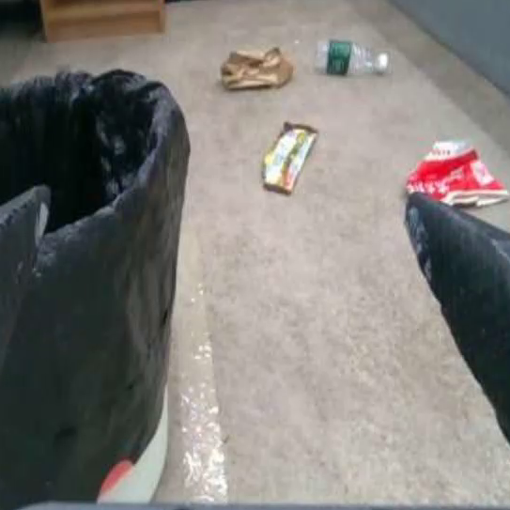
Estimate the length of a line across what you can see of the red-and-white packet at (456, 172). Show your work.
Real size ≈ 14.7 cm
Opposite edges: (419, 161), (504, 187)
Size in the image = √((504 - 419)² + (187 - 161)²) = 89 px
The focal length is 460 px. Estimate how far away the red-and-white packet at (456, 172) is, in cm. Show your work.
Distance from the camera = focal length · real size / size in the image = 460 · 14.7 / 89 = 76.0 cm
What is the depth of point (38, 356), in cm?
26.2
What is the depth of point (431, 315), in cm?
58.6
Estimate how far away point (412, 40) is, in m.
1.308
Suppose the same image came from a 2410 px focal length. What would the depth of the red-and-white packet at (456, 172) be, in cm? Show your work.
Distance from the camera = focal length · real size / size in the image = 2410 · 14.7 / 89 = 398.1 cm
